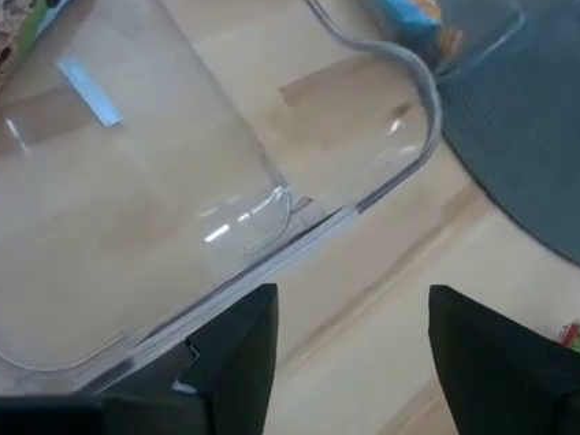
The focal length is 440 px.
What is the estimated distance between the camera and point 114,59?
226mm

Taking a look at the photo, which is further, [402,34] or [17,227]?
[402,34]

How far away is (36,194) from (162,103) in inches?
2.87

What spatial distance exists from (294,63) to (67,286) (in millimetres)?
169

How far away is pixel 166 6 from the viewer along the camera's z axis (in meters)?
0.25

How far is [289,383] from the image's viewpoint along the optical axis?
7.97 inches

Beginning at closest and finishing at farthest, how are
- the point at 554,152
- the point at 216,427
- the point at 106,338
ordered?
the point at 216,427
the point at 106,338
the point at 554,152

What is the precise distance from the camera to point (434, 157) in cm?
27.3

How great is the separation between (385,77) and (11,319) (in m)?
0.24

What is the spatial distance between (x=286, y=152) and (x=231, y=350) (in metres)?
0.18

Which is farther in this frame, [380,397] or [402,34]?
[402,34]

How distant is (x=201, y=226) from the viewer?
0.21 m

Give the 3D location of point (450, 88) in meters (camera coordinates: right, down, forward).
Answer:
(0.109, -0.088, 0.296)

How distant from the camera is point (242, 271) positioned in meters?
0.21

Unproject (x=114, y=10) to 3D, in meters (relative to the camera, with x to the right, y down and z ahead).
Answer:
(-0.091, -0.107, 0.235)

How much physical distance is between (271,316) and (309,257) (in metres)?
0.13

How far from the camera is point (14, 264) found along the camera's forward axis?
184 millimetres

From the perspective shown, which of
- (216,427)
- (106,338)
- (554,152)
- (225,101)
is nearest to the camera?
(216,427)

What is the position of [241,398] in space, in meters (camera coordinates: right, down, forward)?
(-0.008, 0.030, 0.073)

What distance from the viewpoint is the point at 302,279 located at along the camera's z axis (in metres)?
0.22

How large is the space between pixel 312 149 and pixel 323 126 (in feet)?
0.06

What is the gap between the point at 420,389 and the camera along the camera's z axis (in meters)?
0.22

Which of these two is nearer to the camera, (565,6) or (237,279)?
(237,279)
